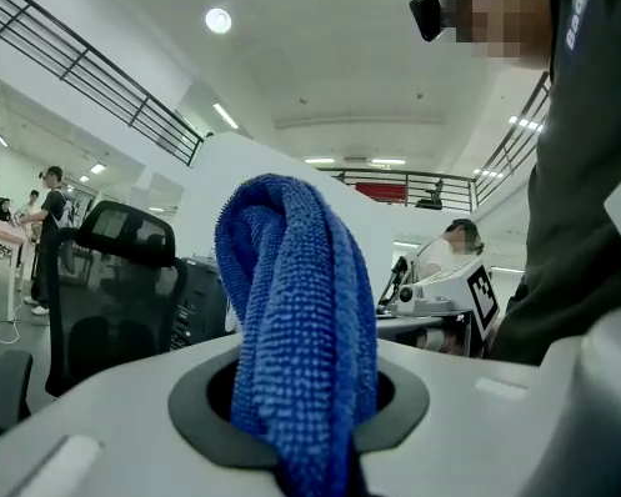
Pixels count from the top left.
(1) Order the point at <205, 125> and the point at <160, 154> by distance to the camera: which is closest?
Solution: the point at <160, 154>
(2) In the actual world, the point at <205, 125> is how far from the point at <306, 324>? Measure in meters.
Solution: 6.25 metres
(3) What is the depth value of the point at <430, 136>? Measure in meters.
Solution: 4.38 metres
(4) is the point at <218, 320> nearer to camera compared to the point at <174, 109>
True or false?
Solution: true
